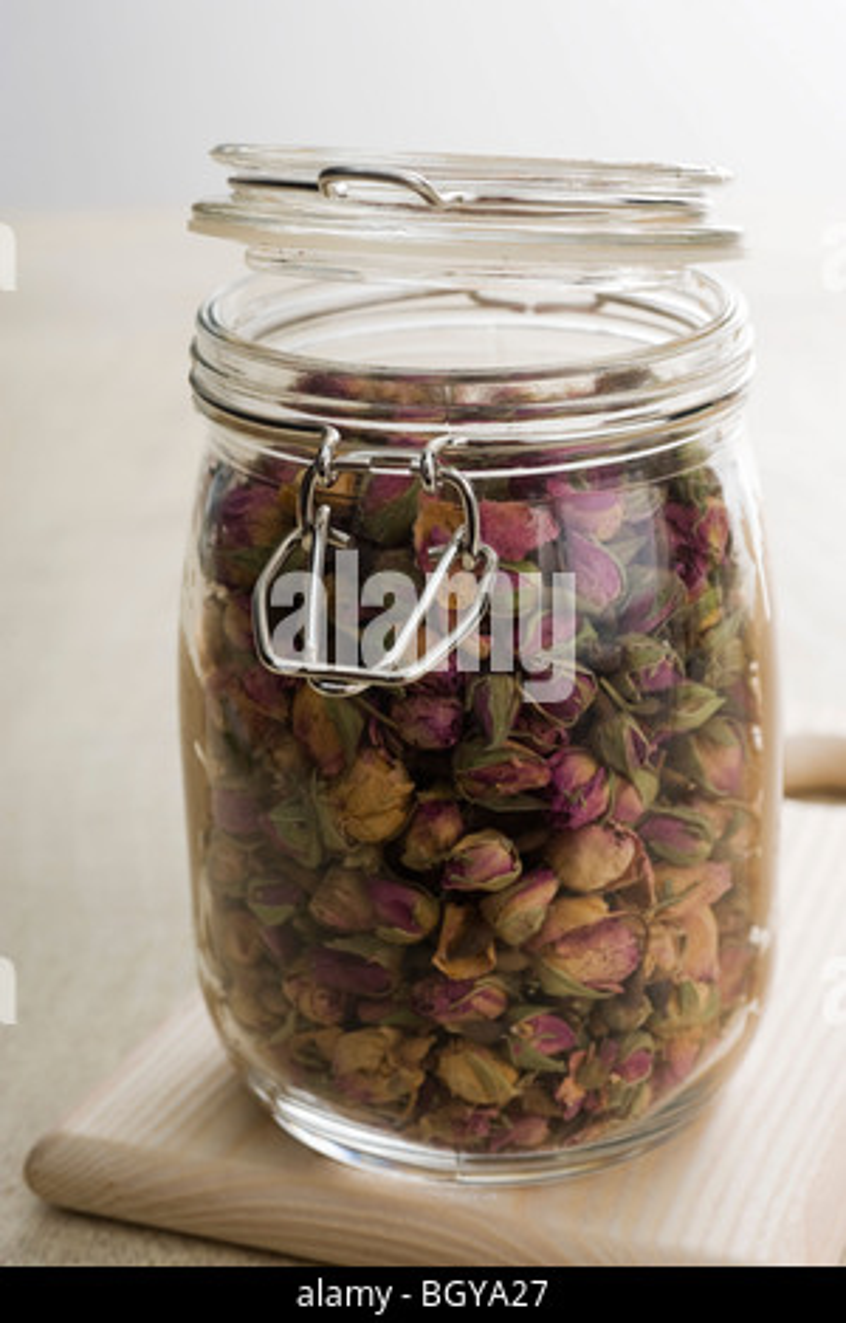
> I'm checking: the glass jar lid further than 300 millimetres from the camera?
Yes.
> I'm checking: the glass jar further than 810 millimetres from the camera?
No.
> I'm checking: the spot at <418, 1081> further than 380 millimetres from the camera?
Yes.
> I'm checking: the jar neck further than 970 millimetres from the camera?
No.
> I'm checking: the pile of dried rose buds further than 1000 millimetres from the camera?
No.
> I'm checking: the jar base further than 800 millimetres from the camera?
No.
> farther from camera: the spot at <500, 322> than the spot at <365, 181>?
Yes.
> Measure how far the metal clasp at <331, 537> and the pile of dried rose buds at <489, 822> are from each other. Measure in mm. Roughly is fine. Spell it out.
Fifty-six millimetres.
